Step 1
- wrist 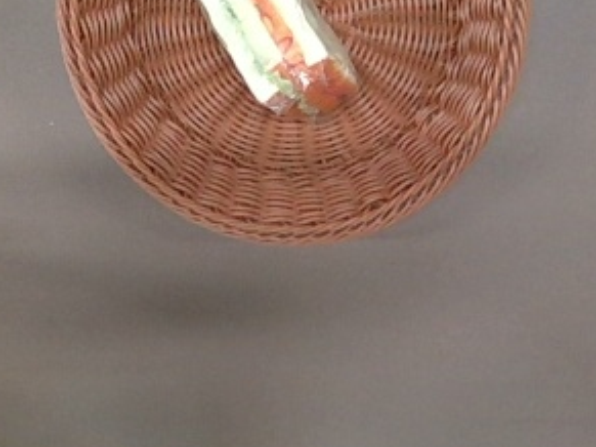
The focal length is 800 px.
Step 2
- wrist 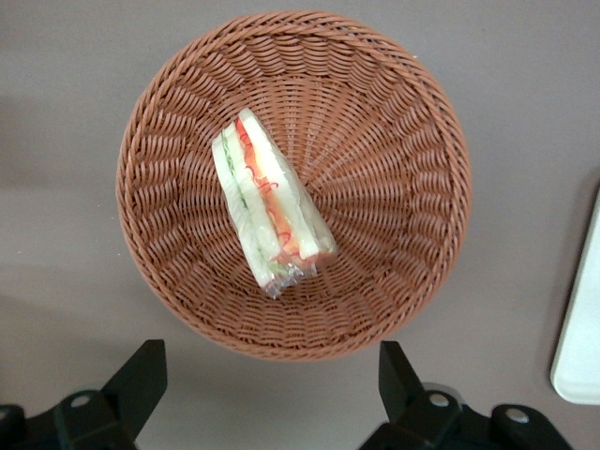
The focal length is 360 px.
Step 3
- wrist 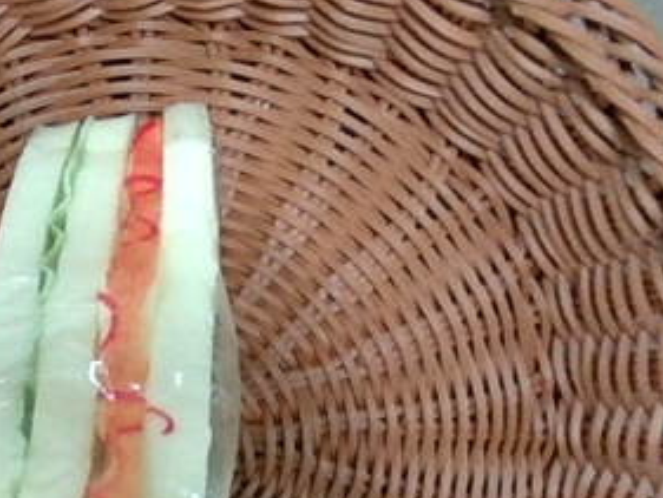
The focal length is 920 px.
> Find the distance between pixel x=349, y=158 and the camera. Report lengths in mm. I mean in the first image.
566
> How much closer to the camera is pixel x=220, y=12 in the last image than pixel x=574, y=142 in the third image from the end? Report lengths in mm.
332
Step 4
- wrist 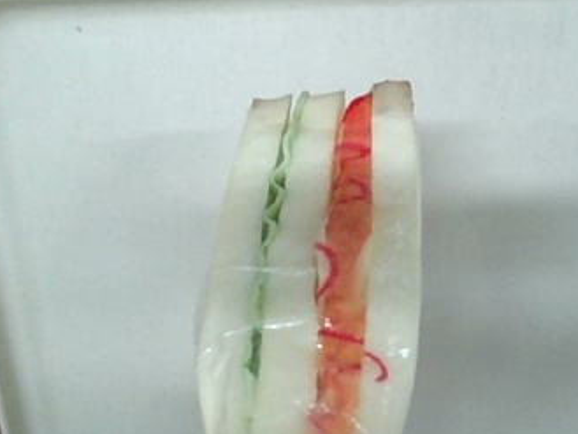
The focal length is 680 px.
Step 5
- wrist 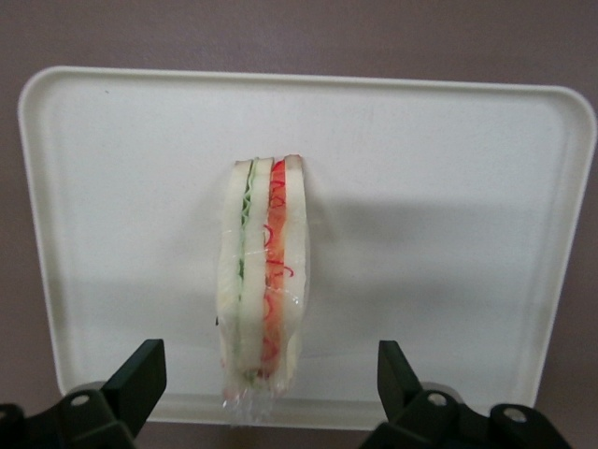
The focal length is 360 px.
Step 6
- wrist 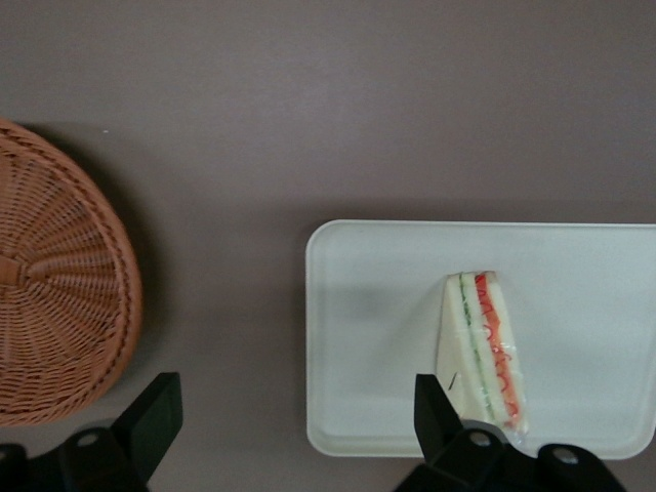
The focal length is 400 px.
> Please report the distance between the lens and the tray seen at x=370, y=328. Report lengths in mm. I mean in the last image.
411
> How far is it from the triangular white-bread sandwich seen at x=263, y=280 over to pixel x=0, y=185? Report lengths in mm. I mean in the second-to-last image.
214
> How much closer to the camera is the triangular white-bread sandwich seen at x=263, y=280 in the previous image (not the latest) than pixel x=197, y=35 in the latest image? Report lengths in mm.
147
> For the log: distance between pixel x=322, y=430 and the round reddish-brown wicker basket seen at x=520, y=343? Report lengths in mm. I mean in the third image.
59
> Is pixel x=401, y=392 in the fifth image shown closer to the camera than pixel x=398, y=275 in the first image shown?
Yep
